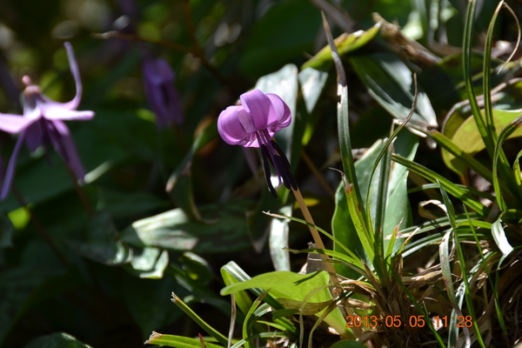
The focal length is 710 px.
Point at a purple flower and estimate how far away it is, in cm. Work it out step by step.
Location: (259, 130)
Edges: (241, 95), (289, 189)
Span in pixels = √((289 - 241)² + (189 - 95)²) = 106 px
True span ≈ 5.9 cm
Distance from the camera = focal length × true span / span in pixels = 710 × 5.9 / 106 = 39.5 cm
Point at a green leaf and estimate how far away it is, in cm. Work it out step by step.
Location: (347, 157)
Edges: (323, 14), (370, 259)
Span in pixels = √((370 - 323)² + (259 - 14)²) = 249 px
True span ≈ 15.1 cm
Distance from the camera = focal length × true span / span in pixels = 710 × 15.1 / 249 = 43.1 cm
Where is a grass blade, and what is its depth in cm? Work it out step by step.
Location: (444, 184)
Edges: (394, 154), (488, 211)
Span in pixels = √((488 - 394)² + (211 - 154)²) = 110 px
True span ≈ 7.1 cm
Distance from the camera = focal length × true span / span in pixels = 710 × 7.1 / 110 = 45.8 cm
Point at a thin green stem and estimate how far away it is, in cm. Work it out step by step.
Location: (313, 230)
Edges: (292, 188), (336, 281)
Span in pixels = √((336 - 292)² + (281 - 188)²) = 103 px
True span ≈ 6.3 cm
Distance from the camera = focal length × true span / span in pixels = 710 × 6.3 / 103 = 43.4 cm
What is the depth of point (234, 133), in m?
0.404
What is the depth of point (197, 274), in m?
0.559
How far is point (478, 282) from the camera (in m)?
0.449
